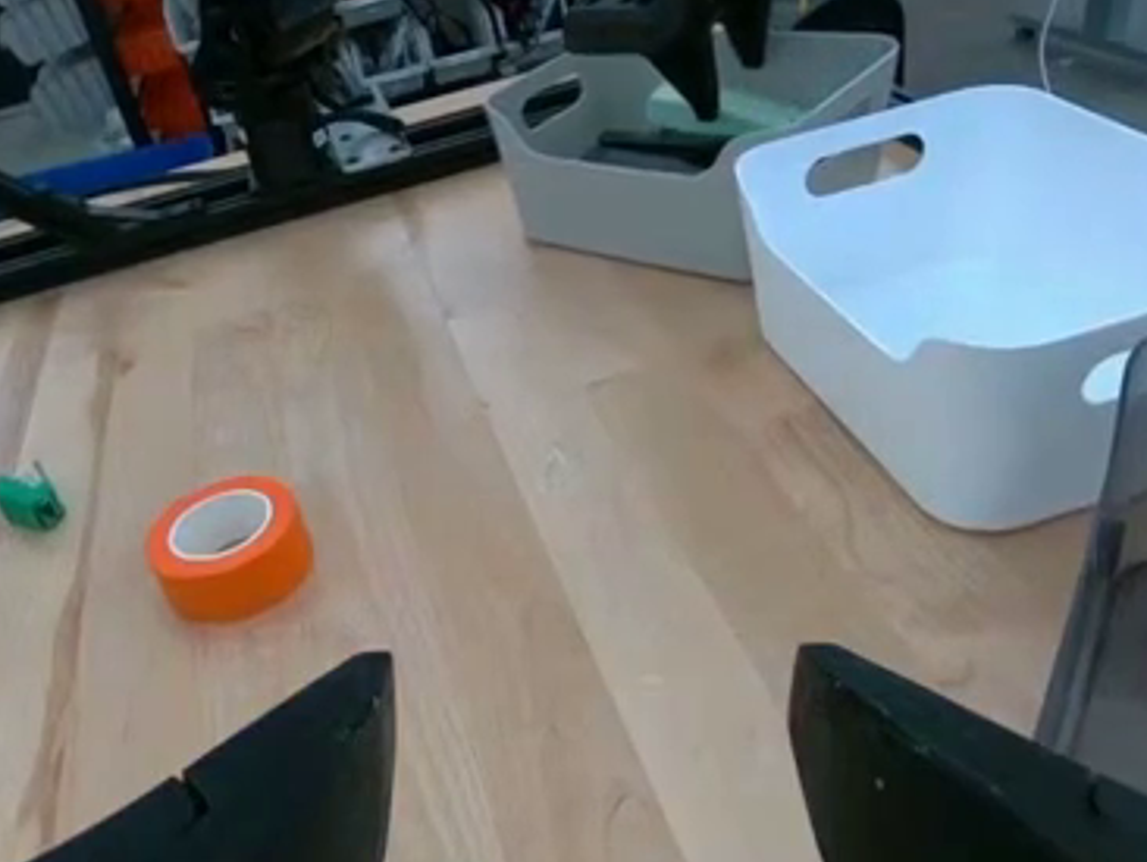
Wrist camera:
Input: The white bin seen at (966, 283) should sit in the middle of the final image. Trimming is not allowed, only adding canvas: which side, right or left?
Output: right
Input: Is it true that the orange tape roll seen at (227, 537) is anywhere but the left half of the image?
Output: no
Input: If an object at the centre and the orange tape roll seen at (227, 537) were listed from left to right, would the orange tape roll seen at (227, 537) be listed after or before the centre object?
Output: before
